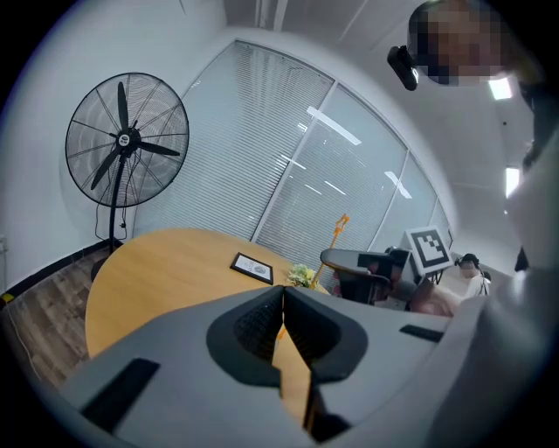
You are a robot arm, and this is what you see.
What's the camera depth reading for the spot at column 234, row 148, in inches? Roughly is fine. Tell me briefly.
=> I'd estimate 34 inches.
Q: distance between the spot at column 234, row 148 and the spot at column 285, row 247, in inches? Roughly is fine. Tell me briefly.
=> roughly 34 inches
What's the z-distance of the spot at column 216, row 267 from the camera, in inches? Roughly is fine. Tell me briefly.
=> Roughly 19 inches.
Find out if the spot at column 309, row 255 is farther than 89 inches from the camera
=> no
